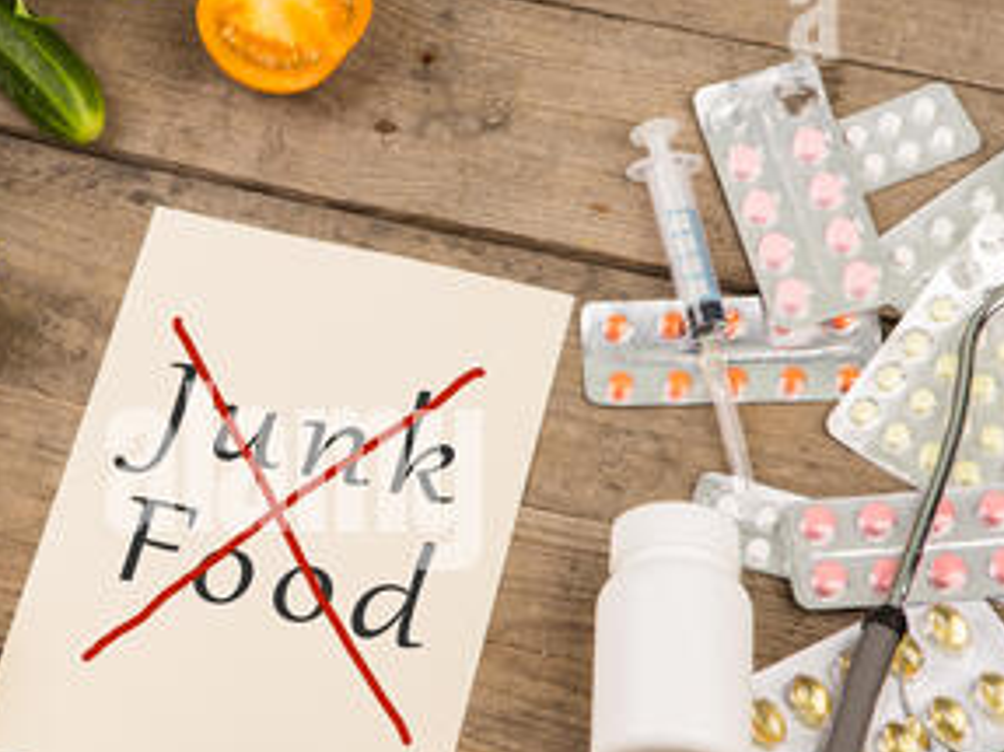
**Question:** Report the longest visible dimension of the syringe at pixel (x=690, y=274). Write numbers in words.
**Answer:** Fourteen centimetres

